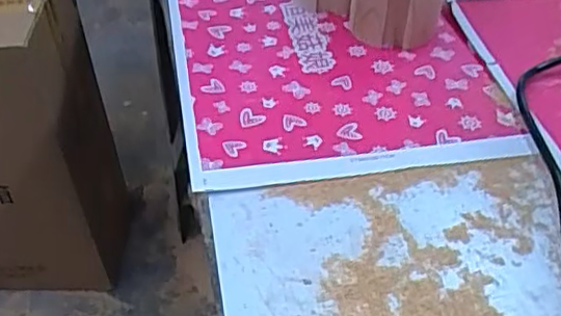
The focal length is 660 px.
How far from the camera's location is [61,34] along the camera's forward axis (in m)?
1.027

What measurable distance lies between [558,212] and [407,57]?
204mm

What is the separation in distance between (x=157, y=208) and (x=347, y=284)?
3.246 ft

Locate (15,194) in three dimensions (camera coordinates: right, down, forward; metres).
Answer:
(-0.445, 0.062, 1.055)

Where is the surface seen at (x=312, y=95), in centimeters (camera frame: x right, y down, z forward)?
(2.6, -5.4, 56.9)

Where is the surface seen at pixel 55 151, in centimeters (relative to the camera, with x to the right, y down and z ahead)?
(-35.1, -1.1, 99.1)

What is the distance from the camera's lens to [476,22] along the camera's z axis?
26.17 inches

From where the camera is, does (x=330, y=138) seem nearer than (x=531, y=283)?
No

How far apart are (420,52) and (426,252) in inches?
9.27

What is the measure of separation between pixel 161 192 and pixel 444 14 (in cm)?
89.3

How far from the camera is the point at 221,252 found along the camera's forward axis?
45.3 centimetres

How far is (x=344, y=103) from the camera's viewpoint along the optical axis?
57.1cm

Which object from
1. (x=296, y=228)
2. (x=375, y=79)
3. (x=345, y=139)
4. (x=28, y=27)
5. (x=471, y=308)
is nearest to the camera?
(x=471, y=308)

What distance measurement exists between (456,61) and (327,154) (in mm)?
173

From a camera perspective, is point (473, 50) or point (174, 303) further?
point (174, 303)

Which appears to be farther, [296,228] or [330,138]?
[330,138]

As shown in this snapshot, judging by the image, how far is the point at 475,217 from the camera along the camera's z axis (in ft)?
1.582

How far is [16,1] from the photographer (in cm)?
93.1

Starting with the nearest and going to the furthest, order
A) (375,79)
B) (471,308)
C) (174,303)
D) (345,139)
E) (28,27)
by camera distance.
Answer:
(471,308)
(345,139)
(375,79)
(28,27)
(174,303)

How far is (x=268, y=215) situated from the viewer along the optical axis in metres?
0.479

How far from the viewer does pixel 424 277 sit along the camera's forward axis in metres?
0.444

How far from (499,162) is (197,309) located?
814 mm

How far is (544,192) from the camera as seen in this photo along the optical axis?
0.499m
